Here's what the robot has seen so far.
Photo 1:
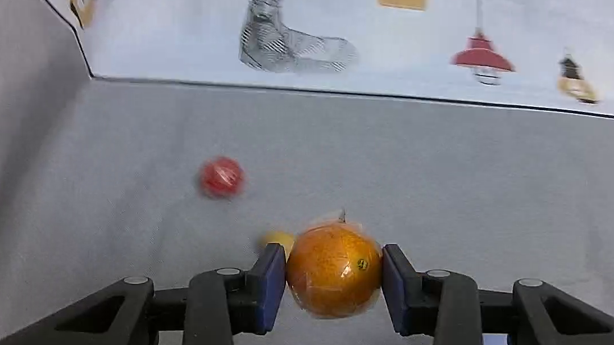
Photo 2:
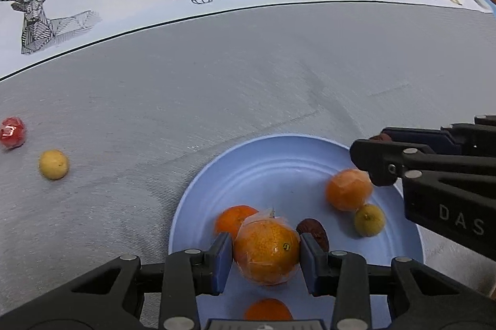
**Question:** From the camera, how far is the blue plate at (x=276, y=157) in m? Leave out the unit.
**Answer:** 0.250

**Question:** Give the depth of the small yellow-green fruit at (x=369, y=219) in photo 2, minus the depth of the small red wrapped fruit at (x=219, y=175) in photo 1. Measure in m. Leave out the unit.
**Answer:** -0.077

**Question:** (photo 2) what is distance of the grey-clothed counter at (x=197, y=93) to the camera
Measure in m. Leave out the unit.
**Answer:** 0.289

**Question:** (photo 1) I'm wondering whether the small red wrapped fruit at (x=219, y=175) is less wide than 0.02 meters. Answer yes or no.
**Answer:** no

